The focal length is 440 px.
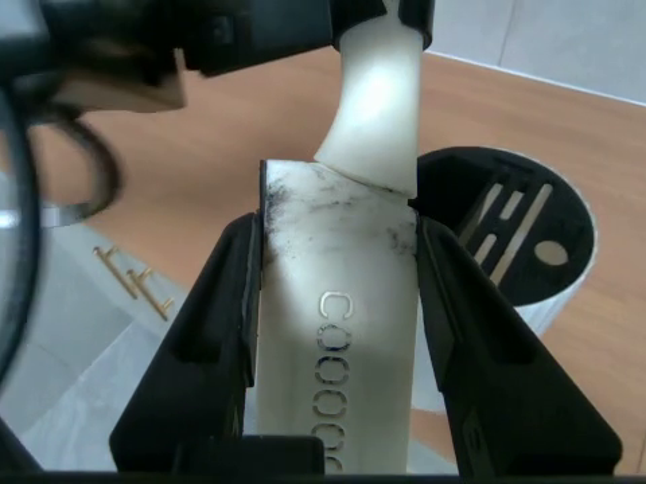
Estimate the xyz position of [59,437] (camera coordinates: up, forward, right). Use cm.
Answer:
(-57.8, 125.0, -77.5)

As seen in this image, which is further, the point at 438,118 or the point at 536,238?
the point at 438,118

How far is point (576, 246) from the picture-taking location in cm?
29.8

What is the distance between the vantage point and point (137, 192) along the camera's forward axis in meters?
0.68

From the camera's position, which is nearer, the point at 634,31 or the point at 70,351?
the point at 634,31

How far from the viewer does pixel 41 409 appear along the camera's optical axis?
1.21 metres

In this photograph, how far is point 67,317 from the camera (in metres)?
1.14

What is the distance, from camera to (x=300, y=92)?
0.81 meters

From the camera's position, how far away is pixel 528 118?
680 millimetres

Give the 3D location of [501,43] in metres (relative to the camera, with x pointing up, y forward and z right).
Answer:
(0.301, 0.672, 0.270)

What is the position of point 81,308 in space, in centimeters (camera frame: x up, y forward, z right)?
(-18.2, 116.2, -65.7)

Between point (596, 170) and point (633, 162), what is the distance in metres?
0.05

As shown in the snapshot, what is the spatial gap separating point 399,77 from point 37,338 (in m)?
1.25

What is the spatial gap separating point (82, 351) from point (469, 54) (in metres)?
1.23

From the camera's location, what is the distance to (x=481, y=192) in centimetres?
33.6

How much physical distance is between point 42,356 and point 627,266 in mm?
1286

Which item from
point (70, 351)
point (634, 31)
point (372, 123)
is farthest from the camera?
point (70, 351)

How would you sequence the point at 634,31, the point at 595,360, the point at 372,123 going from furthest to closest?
the point at 634,31
the point at 595,360
the point at 372,123

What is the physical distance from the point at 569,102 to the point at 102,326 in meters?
1.25

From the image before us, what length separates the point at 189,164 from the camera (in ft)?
2.33

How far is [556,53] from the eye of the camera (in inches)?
25.05

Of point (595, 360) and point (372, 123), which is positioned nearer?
point (372, 123)

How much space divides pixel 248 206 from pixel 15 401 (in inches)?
38.57
